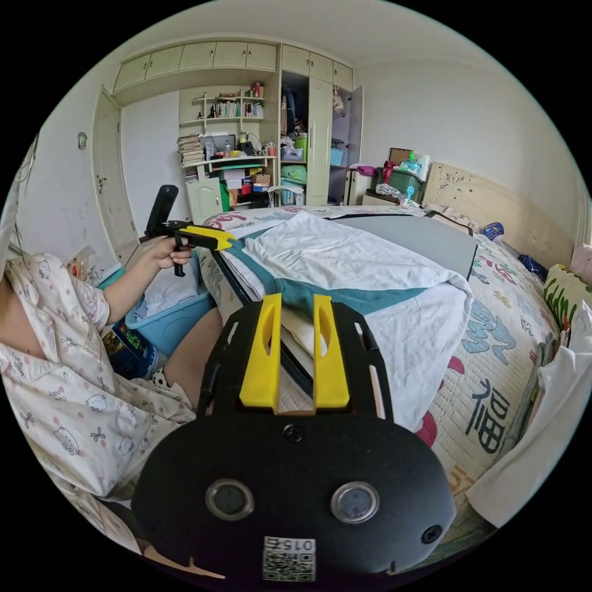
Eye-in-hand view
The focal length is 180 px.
Q: Give me the range from the camera to the point at (414, 166). I need it in meters. Tell me briefly.
A: Somewhere near 1.70 m.
Q: Of the two, the point at (290, 149) and the point at (180, 253), which one is farther back? Tell me briefly.
A: The point at (290, 149) is the more distant one.
Q: Length of the straight line joining the point at (290, 149) and the point at (263, 250) (meters)? Tell me briefly.
A: It's about 3.10 m.
Q: How far is the point at (375, 180) to the point at (411, 412) (meters)? Tell me briefly.
A: About 3.30 m apart.
Q: For this image, determine the depth of the point at (245, 174). I need it in meters. Tell me briefly.
A: About 2.57 m from the camera.
Q: What's the camera depth reading for the point at (263, 250) (meters)? Tell me briefly.
A: It's 0.41 m away.
